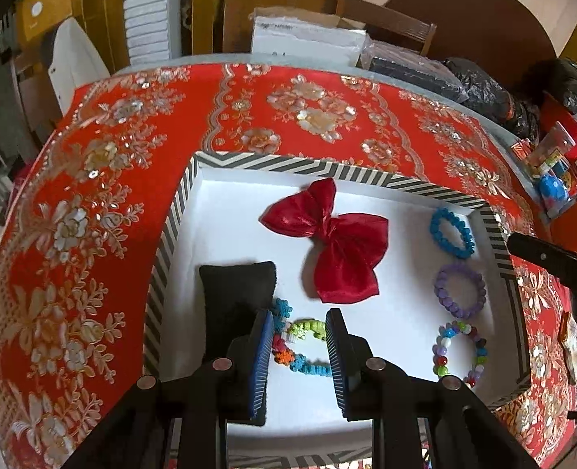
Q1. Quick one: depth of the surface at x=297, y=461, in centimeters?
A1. It's roughly 10.4 centimeters from the lens.

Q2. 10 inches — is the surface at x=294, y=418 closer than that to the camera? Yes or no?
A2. yes

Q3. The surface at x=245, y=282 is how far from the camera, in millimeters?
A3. 158 millimeters from the camera.

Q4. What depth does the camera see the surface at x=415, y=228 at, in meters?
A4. 0.237 meters.

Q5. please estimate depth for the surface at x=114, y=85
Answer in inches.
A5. Maybe 12.3 inches.

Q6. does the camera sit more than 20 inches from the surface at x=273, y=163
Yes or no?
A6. no

